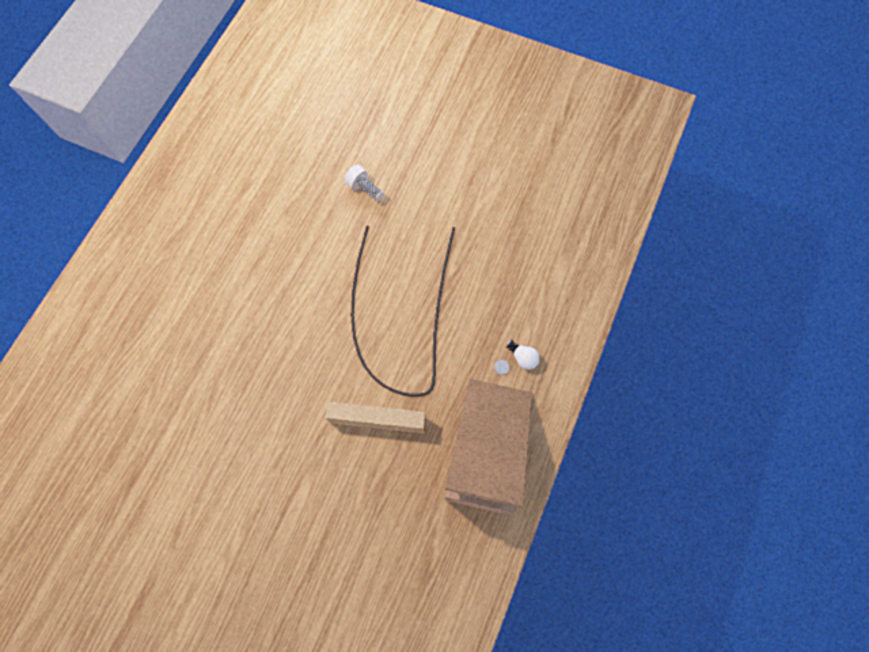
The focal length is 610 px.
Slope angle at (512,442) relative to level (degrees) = 38
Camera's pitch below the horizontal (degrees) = 72
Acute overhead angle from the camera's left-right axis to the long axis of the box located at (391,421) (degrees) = 6
